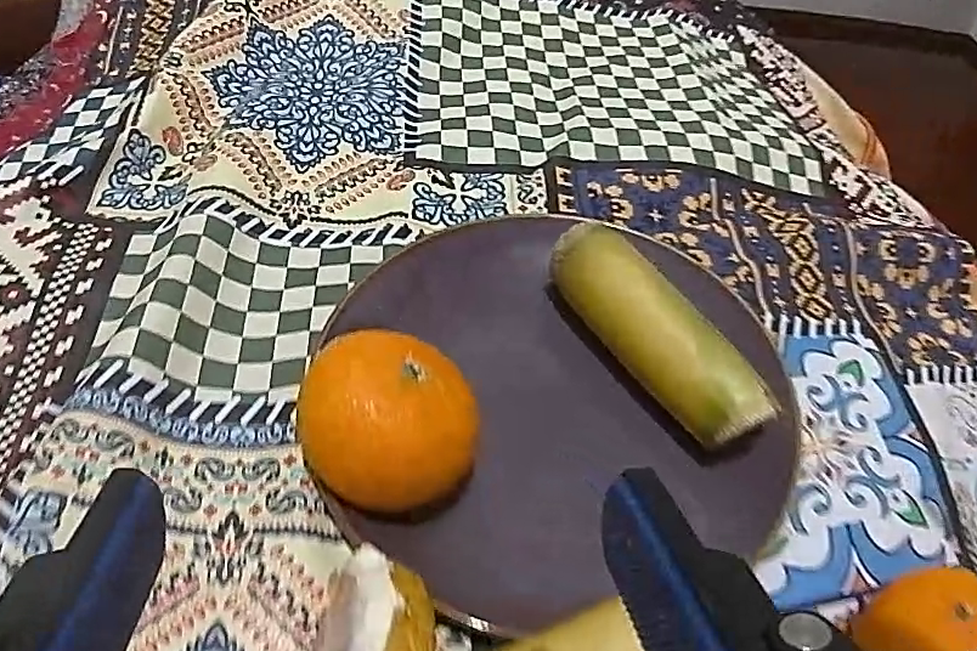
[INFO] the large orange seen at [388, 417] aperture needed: 6.0 centimeters
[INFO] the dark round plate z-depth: 25.0 centimeters
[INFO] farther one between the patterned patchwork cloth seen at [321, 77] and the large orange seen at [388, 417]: The patterned patchwork cloth
